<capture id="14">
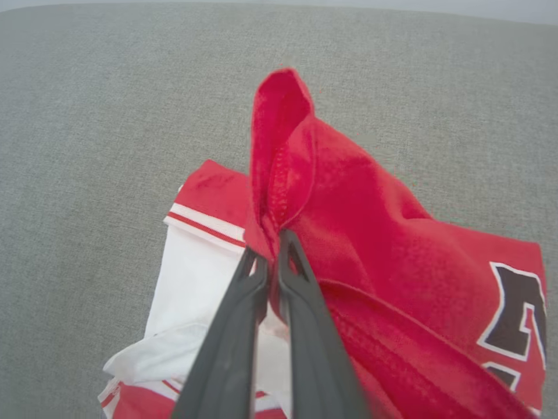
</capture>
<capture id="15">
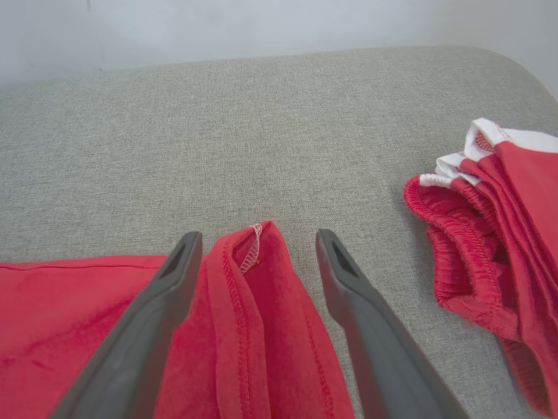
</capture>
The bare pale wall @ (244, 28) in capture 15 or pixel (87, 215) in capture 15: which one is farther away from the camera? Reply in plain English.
The bare pale wall @ (244, 28) in capture 15, I'd say.

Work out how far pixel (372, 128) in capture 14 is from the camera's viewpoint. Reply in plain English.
Close to 236 millimetres.

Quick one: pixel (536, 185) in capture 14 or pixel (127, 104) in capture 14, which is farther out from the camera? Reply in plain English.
Pixel (127, 104) in capture 14.

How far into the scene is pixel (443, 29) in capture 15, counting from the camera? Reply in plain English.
432 millimetres.

